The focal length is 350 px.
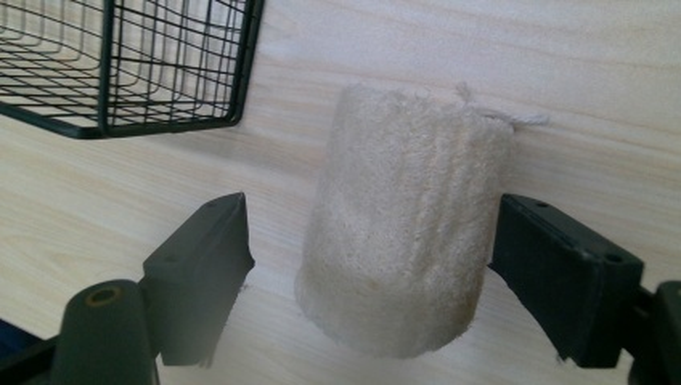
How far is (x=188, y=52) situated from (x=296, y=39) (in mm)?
56

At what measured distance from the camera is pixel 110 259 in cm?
21.6

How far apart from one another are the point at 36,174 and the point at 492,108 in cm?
26.4

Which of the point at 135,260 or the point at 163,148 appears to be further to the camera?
the point at 135,260

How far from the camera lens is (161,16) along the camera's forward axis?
16.8 cm

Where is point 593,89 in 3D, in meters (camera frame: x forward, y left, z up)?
(0.130, -0.095, 0.039)

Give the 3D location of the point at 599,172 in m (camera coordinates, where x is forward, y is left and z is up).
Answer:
(0.136, -0.102, 0.008)

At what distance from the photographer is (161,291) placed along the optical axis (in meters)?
0.064

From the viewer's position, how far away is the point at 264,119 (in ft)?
0.549

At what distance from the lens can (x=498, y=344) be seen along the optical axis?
162mm

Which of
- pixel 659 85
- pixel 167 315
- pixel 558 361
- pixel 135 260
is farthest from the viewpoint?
pixel 135 260

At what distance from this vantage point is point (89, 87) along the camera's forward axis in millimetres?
184

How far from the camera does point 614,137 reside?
132 millimetres

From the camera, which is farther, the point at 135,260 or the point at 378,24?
the point at 135,260

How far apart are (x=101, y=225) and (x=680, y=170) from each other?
0.285 metres

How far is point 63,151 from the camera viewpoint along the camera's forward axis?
207 mm

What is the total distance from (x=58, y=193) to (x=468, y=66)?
0.244 m
